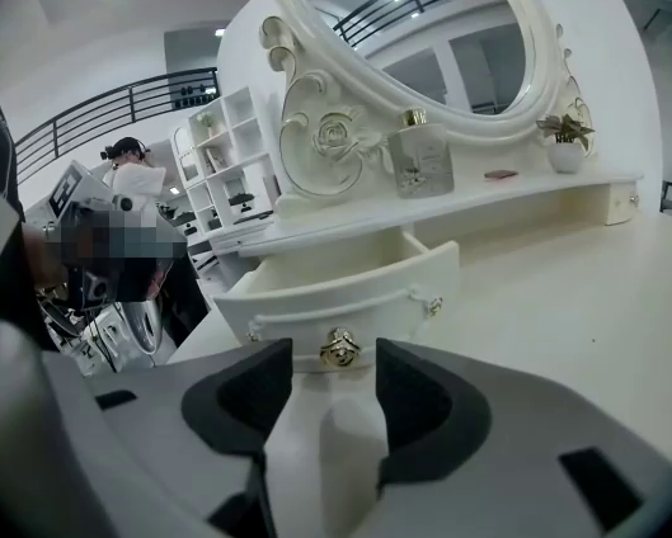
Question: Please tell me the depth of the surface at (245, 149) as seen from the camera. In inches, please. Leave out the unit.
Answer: 54.7

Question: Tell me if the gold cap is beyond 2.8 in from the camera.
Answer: Yep.

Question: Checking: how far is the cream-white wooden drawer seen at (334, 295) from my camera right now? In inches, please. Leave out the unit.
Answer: 4.1

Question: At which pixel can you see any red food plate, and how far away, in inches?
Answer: No red food plate visible.

